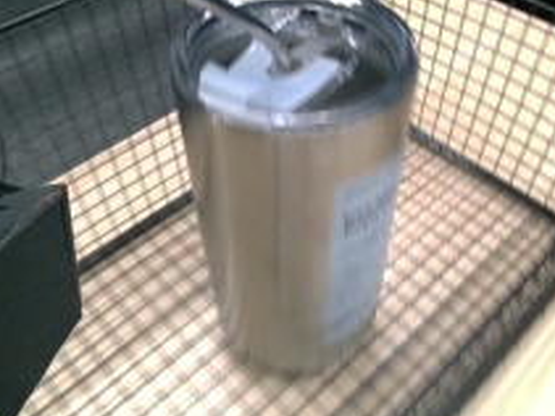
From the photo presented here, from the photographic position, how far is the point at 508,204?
37.5 centimetres

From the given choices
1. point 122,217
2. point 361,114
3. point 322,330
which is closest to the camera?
point 361,114

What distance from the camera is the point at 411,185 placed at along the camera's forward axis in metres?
0.389

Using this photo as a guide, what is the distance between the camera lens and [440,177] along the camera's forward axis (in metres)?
0.393

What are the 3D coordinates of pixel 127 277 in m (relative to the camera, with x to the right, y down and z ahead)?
(-0.090, 0.042, 0.352)

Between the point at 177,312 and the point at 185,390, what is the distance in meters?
0.048

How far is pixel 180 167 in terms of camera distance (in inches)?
16.12

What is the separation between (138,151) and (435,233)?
0.721ft

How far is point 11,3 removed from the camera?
1.862m

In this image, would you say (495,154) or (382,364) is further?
(495,154)

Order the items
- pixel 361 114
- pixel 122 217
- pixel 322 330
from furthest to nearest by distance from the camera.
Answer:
pixel 122 217
pixel 322 330
pixel 361 114

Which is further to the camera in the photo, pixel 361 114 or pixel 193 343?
pixel 193 343

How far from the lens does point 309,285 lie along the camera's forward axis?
24.9cm

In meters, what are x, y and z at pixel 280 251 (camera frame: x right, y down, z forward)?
(0.001, 0.017, 0.233)

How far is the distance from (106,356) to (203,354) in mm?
53

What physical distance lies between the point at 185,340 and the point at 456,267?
0.165 metres

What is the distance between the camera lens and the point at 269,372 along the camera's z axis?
30.7 cm

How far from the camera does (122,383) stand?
1.014 feet

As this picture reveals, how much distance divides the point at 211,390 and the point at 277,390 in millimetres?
34

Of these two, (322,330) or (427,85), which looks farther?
(427,85)

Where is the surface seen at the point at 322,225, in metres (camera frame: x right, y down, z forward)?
(0.017, 0.006, 0.221)

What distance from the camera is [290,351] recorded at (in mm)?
290

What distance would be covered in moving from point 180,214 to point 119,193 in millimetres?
46
